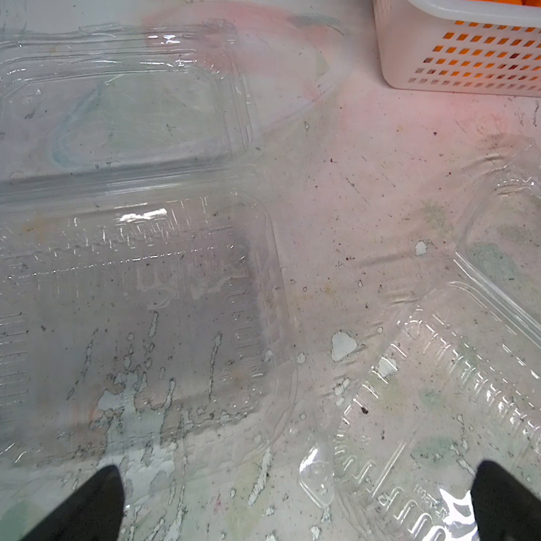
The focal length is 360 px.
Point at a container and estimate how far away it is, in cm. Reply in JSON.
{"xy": [81, 314], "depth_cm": 24.2}
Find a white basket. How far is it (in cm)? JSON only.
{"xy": [453, 45], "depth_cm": 25.5}
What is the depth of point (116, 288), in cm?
24.9
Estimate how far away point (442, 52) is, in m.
0.262
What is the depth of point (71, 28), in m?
0.295
